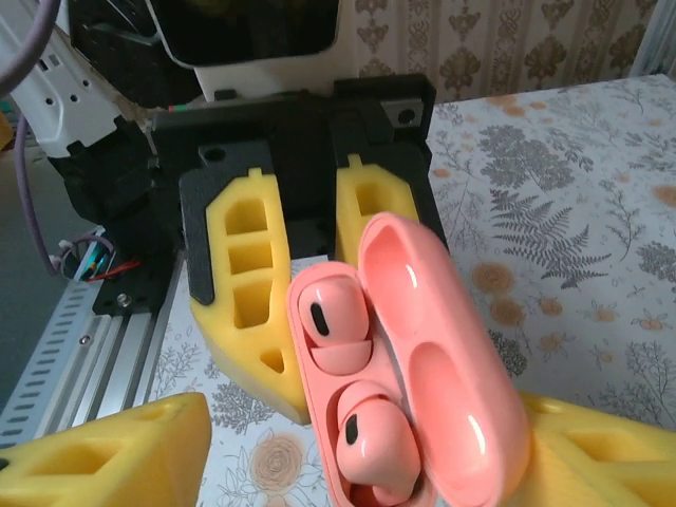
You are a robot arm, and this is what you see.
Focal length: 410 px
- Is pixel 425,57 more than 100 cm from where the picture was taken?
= No.
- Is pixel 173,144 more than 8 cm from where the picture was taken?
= Yes.
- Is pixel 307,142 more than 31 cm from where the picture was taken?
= No.
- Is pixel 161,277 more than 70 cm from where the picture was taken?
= No.
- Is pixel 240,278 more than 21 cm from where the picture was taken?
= No.
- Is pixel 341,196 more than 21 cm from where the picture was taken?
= No.
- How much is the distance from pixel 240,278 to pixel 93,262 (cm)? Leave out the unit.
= 46.3
